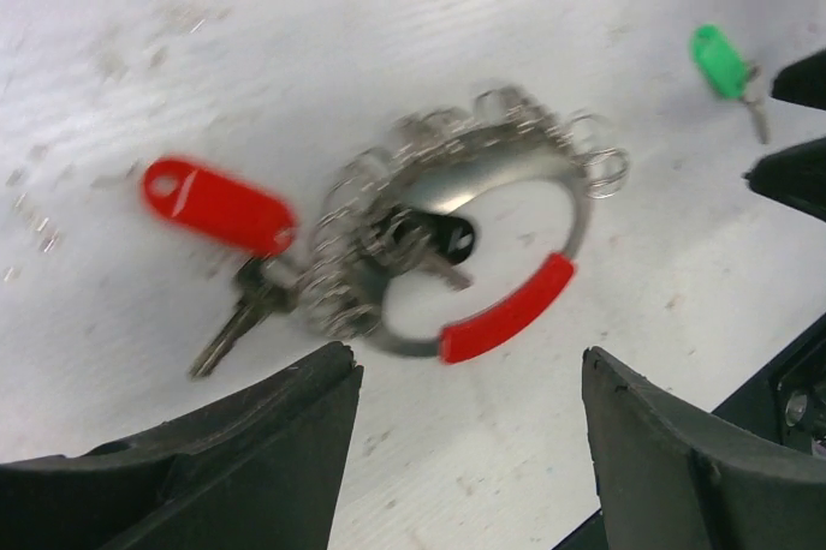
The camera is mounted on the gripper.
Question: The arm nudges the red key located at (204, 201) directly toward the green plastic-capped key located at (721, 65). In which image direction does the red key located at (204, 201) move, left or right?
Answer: Right

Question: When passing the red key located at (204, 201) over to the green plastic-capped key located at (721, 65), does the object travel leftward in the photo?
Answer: No

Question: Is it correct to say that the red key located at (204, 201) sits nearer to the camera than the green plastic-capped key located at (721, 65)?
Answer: Yes

